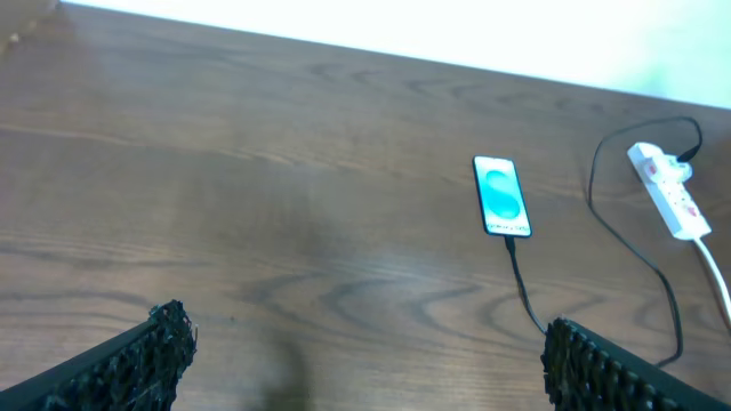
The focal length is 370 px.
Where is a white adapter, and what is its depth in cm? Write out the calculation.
Position in the image: (664, 172)
Opposite edges: (649, 143), (701, 235)
Apparent size = sqrt((701 - 649)**2 + (235 - 143)**2) = 106 px
Physical size ~ 18.6 cm
Depth = focal length * physical size / apparent size = 370 * 18.6 / 106 = 64.9 cm
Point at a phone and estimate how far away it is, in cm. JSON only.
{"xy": [506, 222], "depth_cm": 57.5}
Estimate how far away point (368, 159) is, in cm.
61.5
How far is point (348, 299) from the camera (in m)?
0.472
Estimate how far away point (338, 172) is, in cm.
58.7
